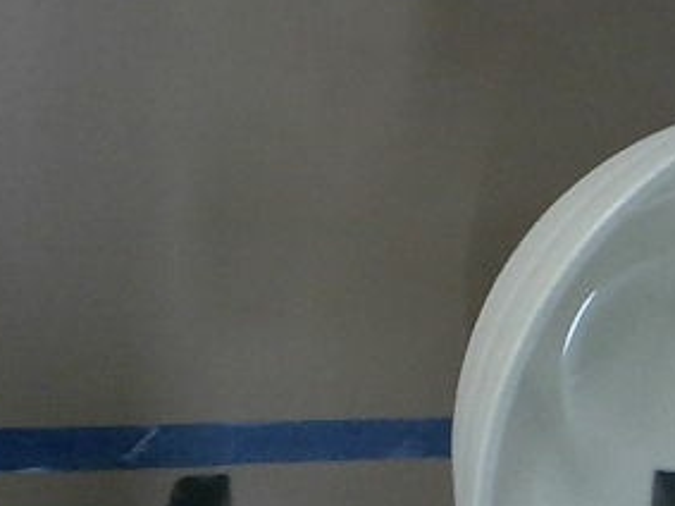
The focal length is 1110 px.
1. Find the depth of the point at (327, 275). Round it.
25 cm
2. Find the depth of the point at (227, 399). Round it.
25 cm
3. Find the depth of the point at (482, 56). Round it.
25 cm
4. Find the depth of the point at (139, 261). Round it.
24 cm
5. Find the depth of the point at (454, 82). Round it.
25 cm
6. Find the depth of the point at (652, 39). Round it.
25 cm
